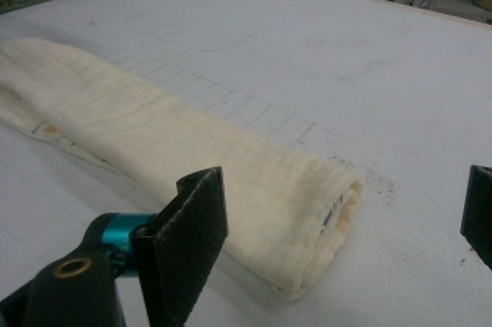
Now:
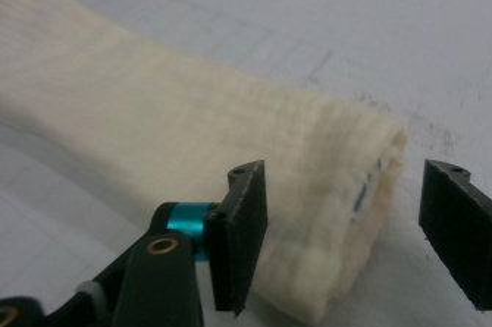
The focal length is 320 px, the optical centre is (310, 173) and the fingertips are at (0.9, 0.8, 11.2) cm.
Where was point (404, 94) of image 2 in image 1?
[364, 156]
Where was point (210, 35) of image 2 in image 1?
[226, 106]
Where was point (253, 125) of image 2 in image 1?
[260, 170]
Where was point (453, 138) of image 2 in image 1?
[395, 187]
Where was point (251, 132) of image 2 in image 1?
[259, 175]
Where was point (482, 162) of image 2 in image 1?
[413, 204]
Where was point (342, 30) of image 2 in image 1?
[323, 108]
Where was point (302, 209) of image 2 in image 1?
[289, 227]
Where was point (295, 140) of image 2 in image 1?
[289, 182]
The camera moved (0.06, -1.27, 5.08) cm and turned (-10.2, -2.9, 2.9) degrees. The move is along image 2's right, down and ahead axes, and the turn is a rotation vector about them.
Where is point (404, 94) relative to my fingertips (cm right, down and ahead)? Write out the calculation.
Match in image 1: (364, 156)
Lens distortion: small
Corrected for the turn = (364, 156) rotated by (10.2, 2.9, -2.9) degrees = (380, 94)
Disparity in x = 380 - 404 = -24 px
Pixels from centre = 380 - 310 = 70 px
Depth = (focal length * move right - pixels from centre * move ahead) / disparity = (320 * 0.06 - 70 * 5.08) / (-24) = (19.2 - 355.6) / (-24) = -336.4 / (-24) = 14.0 cm
Right of the camera = (x - centre x) * depth / focal length = (404 - 310) * 14.0 / 320 = 4.1 cm
Down from the camera = (y - centre y) * depth / focal length = (94 - 173) * 14.0 / 320 = -3.5 cm
Offset = (right, down, depth) - fingertips = (4.1, -3.5, 14.0) - (0.9, 0.8, 11.2) = (3.2, -4.3, 2.8) cm
Is that point where the fingertips would close? no
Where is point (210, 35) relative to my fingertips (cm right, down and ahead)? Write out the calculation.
Match in image 1: (226, 106)
Lens distortion: small
Corrected for the turn = (226, 106) rotated by (10.2, 2.9, -2.9) degrees = (234, 49)
Disparity in x = 234 - 210 = 24 px
Pixels from centre = 234 - 310 = -76 px
Depth = (focal length * move right - pixels from centre * move ahead) / disparity = (320 * 0.06 - (-76) * 5.08) / 24 = (19.2 - (-386.08)) / 24 = 405.28 / 24 = 16.9 cm
Right of the camera = (x - centre x) * depth / focal length = (210 - 310) * 16.9 / 320 = -5.3 cm
Down from the camera = (y - centre y) * depth / focal length = (35 - 173) * 16.9 / 320 = -7.3 cm
Offset = (right, down, depth) - fingertips = (-5.3, -7.3, 16.9) - (0.9, 0.8, 11.2) = (-6.2, -8.1, 5.7) cm
Is that point where the fingertips would close? no
